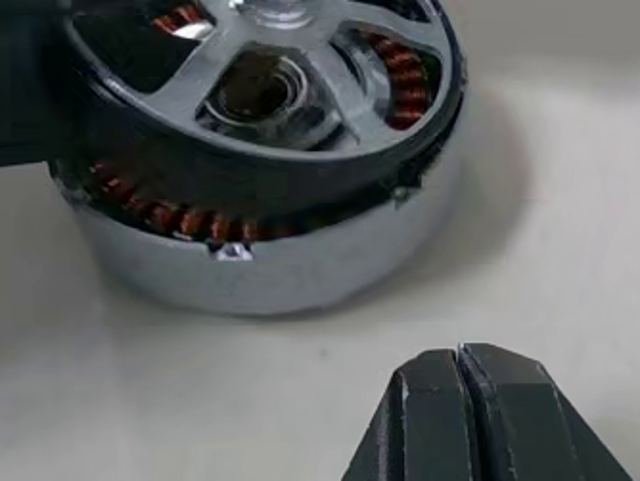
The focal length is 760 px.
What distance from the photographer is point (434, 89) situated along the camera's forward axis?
151mm

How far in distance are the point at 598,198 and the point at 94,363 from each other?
11.8 centimetres

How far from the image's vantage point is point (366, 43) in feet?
0.507

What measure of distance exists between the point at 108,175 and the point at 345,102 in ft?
0.152

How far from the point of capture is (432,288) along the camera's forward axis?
0.531ft

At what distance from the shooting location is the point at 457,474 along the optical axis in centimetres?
6.8

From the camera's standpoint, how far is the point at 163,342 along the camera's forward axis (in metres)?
0.157

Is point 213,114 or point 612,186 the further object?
point 612,186

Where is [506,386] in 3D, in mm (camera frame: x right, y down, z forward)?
(20, 15, 77)

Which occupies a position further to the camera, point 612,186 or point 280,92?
point 612,186

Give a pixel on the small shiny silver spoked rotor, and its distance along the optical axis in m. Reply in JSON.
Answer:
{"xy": [269, 45], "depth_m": 0.145}

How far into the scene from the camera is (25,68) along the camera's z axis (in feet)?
0.432

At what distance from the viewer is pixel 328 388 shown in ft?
0.490

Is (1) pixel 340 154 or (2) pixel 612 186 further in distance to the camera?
(2) pixel 612 186

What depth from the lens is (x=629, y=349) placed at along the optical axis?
0.151m

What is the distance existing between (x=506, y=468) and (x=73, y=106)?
0.335ft

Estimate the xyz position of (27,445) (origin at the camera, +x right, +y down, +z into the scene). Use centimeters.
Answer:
(-5.6, 3.9, 14.5)

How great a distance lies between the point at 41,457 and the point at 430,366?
0.300 feet
